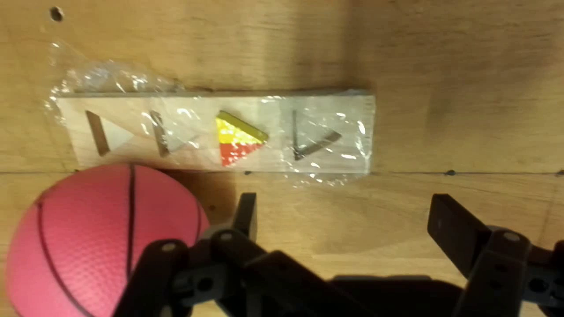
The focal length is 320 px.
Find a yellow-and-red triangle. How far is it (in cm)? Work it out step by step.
Pixel: (238, 140)
Endpoints: (218, 139), (263, 132)
Apparent size = sqrt((263 - 218)**2 + (139 - 132)**2) = 46 px
Real size ~ 2.9 cm
Distance = focal length * real size / apparent size = 320 * 2.9 / 46 = 20.2 cm
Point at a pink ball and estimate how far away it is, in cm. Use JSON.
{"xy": [88, 228], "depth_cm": 17.2}
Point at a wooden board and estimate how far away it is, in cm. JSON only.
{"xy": [205, 154], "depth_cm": 22.7}
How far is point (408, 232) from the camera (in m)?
0.249
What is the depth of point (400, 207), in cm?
24.1
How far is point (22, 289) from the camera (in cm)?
17.0
